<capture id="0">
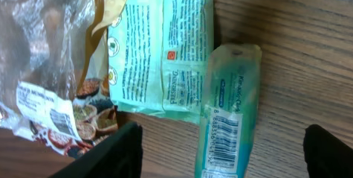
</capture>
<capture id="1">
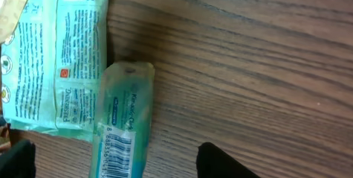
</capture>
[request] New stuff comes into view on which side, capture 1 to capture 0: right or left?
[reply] Left.
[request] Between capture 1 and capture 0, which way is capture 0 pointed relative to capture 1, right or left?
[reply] Left.
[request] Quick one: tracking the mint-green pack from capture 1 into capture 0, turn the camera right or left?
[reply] Right.
